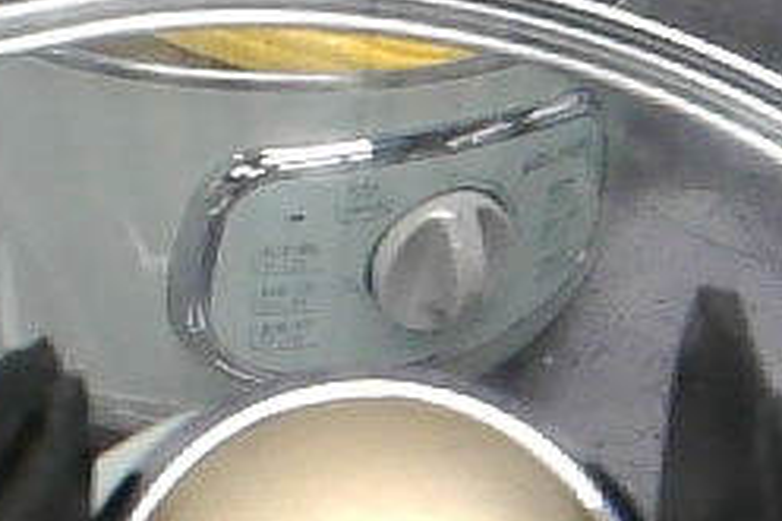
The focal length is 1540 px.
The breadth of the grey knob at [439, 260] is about 0.038 m.
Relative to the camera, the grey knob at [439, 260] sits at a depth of 0.369 m.
